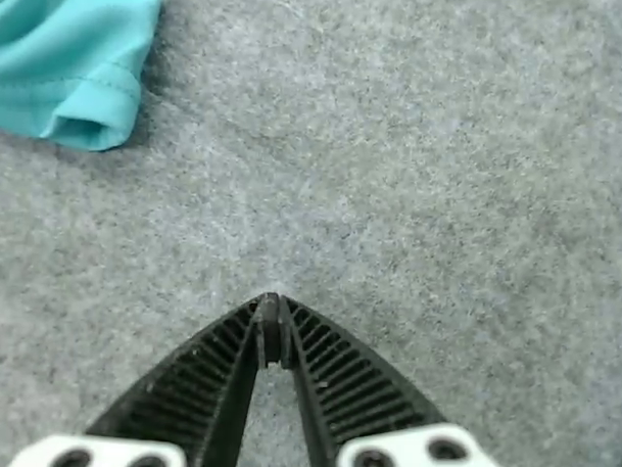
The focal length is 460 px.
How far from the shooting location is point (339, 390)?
3.64 inches

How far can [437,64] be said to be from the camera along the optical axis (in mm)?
155

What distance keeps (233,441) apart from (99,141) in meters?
0.094

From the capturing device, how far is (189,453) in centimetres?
7.6

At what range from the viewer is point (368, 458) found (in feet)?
0.245

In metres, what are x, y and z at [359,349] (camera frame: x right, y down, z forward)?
(0.011, 0.026, 0.103)

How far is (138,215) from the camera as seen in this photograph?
0.142 m

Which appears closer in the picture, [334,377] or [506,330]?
[334,377]

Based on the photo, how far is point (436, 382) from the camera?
0.482ft

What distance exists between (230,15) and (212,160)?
0.048m

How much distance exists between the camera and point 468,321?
0.149m

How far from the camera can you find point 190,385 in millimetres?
92

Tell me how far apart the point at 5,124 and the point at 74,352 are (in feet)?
0.229

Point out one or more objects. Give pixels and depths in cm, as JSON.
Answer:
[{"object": "teal shirt", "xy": [62, 58], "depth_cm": 12.4}]

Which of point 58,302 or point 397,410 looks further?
point 58,302

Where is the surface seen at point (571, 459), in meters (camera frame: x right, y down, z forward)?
(0.082, 0.071, 0.150)

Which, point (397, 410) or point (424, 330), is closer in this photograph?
point (397, 410)
